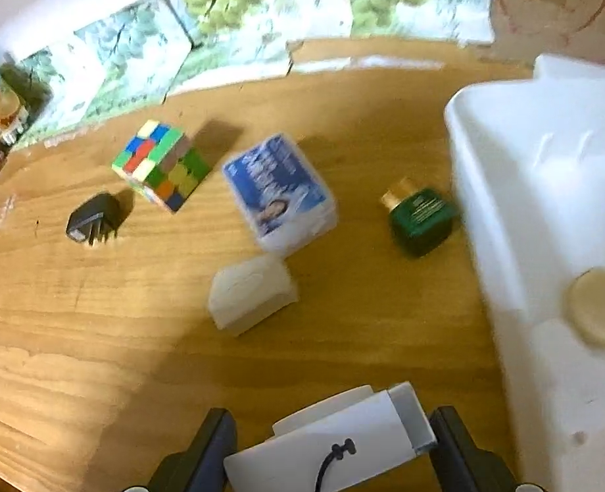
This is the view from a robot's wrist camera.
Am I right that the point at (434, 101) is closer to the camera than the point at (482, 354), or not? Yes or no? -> no
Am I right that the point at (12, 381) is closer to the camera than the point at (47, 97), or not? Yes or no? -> yes
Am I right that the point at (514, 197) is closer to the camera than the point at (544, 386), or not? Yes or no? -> no
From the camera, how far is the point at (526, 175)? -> 27.7 centimeters
